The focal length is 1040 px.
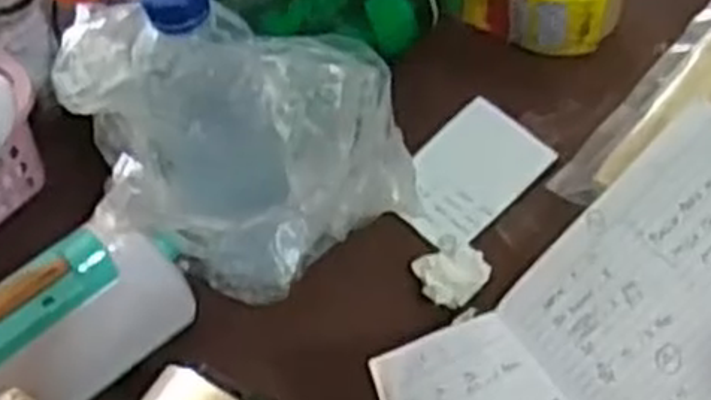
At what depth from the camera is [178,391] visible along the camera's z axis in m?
0.516

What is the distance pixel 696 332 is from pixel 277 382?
0.264m

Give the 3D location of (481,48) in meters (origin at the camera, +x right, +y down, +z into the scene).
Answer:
(0.095, -0.113, 0.776)

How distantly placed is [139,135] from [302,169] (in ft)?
0.324

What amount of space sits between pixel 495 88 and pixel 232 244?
0.876 ft

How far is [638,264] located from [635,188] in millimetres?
43

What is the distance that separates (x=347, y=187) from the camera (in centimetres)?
61.2

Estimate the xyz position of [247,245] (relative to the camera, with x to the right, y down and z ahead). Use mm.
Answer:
(-63, 27, 616)

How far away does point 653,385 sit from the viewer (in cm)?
56.6

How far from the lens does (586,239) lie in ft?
1.939

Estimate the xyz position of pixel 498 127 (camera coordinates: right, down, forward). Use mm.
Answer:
(96, -49, 696)

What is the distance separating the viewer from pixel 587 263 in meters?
0.589

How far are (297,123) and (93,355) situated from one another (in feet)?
0.570

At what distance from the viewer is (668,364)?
565 mm

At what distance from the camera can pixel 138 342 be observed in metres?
0.610

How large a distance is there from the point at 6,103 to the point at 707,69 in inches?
16.58

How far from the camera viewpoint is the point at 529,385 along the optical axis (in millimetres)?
584

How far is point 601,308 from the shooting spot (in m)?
0.584
